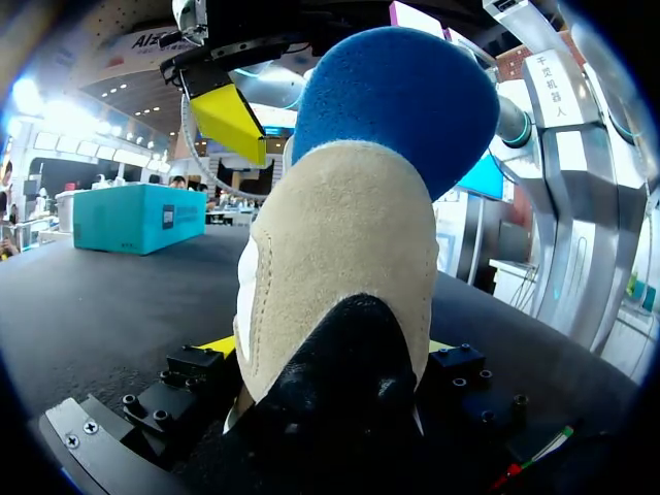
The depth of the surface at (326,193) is 2.4 inches.
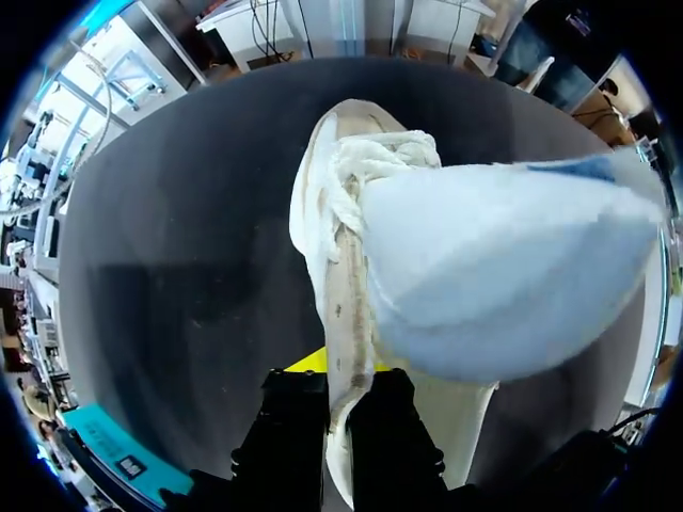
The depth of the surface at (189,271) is 7.9 inches.
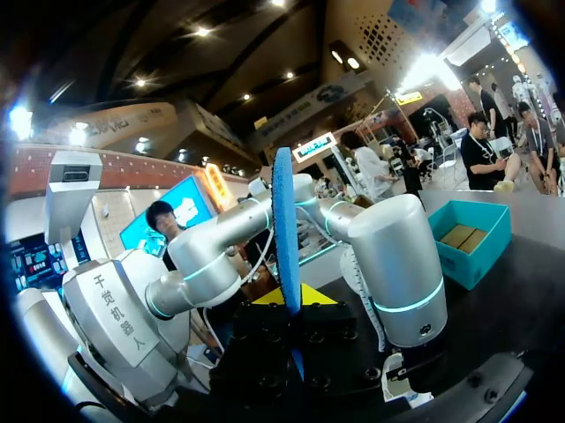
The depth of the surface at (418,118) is 179.3 inches.
